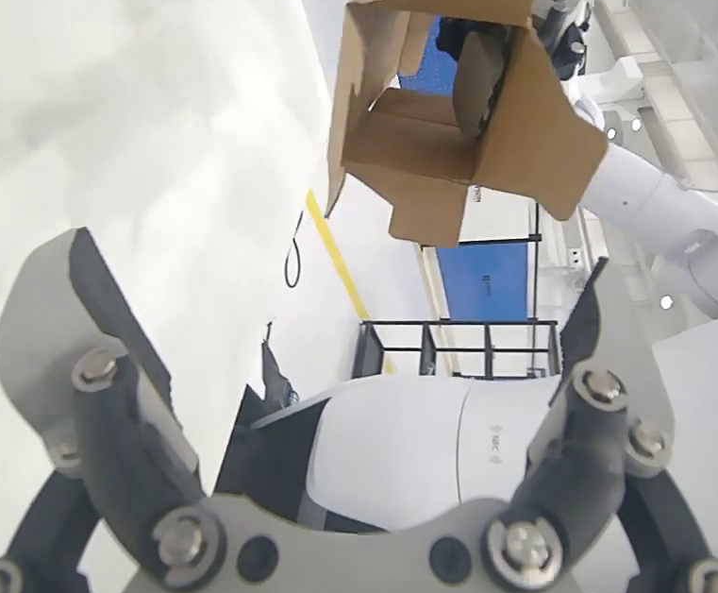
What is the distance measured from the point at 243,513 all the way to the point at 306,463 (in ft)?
2.073

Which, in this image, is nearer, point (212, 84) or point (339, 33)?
point (212, 84)

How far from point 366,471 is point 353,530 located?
7.1cm

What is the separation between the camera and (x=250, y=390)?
920 mm

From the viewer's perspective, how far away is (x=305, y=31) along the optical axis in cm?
58.9

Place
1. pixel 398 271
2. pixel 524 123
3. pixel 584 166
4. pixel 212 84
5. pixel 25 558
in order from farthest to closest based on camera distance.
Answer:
pixel 398 271
pixel 212 84
pixel 524 123
pixel 584 166
pixel 25 558

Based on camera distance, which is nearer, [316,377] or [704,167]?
[316,377]

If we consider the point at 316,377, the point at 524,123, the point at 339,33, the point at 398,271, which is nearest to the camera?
the point at 524,123

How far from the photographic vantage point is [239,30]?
1.402 feet

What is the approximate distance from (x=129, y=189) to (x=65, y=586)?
0.285m

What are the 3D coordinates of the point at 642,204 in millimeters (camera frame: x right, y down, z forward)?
(334, -107, 514)

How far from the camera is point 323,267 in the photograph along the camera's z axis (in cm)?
221.7

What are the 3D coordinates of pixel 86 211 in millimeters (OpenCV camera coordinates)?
(-169, -52, 273)

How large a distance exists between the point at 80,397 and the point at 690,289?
67.0 cm

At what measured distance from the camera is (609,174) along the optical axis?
1.662ft

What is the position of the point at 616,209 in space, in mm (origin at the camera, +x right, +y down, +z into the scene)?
(311, -104, 528)

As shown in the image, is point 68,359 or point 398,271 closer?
point 68,359

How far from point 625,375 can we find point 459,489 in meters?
0.433

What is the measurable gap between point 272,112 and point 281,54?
8.6 centimetres

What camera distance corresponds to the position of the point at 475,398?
1.768 feet

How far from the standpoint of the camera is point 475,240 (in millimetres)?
4383

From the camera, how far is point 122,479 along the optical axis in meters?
0.065

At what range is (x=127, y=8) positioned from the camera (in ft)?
0.951
